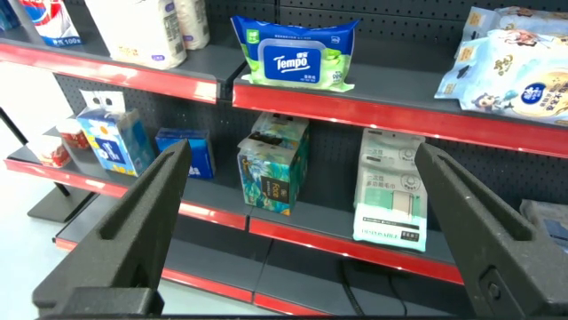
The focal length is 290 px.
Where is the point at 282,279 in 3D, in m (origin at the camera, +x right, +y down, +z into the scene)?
(-0.006, 0.395, 1.008)

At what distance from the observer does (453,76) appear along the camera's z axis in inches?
17.94

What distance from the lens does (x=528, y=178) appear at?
82.3cm

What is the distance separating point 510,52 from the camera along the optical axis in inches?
15.64

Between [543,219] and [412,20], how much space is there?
605 mm

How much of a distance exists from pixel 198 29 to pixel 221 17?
170mm

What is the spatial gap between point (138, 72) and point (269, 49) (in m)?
0.262

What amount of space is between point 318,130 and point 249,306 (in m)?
0.647

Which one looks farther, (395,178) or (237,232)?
(237,232)

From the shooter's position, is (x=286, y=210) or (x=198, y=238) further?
(x=198, y=238)

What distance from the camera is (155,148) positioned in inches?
37.44

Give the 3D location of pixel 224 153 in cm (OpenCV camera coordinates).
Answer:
(-19.4, -3.7, 96.1)

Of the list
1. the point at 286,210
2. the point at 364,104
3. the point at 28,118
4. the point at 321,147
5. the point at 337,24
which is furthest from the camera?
the point at 28,118

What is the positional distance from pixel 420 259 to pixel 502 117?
1.297 feet

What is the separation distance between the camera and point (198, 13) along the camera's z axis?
58.6cm

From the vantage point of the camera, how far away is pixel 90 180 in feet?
2.777

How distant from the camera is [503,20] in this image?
0.497 m

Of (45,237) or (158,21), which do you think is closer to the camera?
(158,21)

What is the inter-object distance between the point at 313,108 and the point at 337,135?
0.399 m

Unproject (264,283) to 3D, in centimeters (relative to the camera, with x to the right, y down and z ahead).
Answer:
(-6.9, 40.1, 99.2)

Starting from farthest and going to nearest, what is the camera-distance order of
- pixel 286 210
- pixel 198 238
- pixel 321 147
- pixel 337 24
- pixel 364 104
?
pixel 198 238 > pixel 321 147 > pixel 286 210 > pixel 337 24 > pixel 364 104

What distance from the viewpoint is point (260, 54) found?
0.487 m

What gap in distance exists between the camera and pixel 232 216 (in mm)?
781
